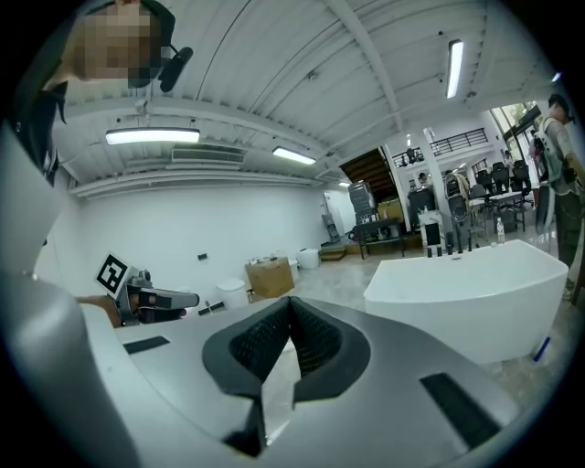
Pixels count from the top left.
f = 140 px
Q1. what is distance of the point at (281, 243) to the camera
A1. 368.7cm from the camera.

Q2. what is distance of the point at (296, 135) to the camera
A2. 218.5cm from the camera.

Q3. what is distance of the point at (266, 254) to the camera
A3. 332.4cm from the camera.

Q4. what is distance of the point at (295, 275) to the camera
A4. 304.1cm from the camera.

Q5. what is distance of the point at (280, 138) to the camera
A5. 235.2cm from the camera.

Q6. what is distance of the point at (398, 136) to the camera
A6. 236.4cm from the camera.

